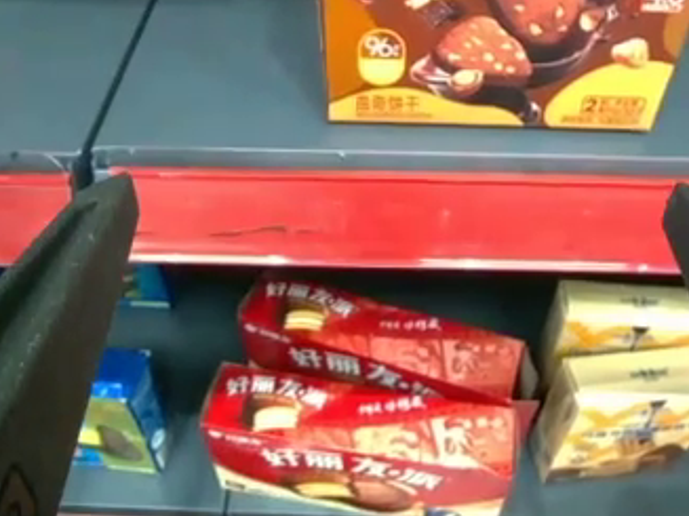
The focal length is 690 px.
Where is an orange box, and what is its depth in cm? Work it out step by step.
Location: (357, 449)
Opposite edges: (203, 426), (512, 471)
Apparent size = sqrt((512 - 203)^2 + (471 - 426)^2) = 312 px
Physical size: about 24.7 cm
Depth = focal length * physical size / apparent size = 690 * 24.7 / 312 = 54.6 cm
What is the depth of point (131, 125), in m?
0.30
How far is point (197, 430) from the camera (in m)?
0.67
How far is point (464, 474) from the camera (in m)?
0.54
